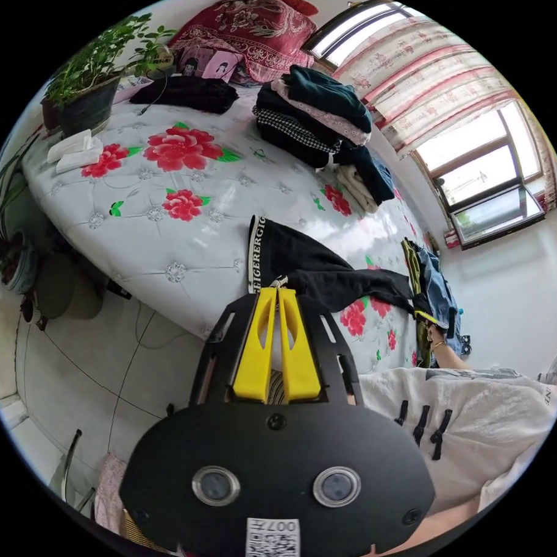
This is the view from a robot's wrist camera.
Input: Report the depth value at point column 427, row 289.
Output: Close to 99.8 cm.
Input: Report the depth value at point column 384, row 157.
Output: Close to 159.2 cm.
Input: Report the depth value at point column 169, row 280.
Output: Close to 30.5 cm.
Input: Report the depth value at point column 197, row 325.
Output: Close to 33.4 cm.
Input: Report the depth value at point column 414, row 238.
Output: Close to 144.4 cm.
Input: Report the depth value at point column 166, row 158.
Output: Close to 36.3 cm.
